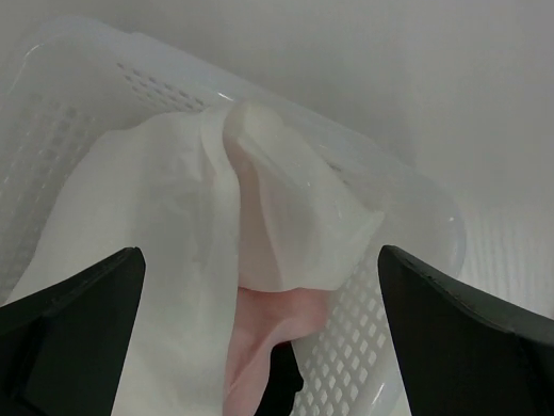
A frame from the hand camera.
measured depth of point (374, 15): 30.8 cm
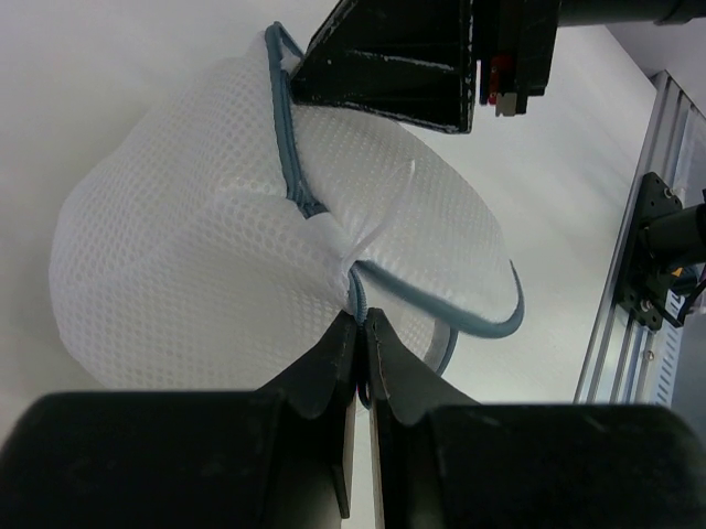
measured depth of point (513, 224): 40.4 cm
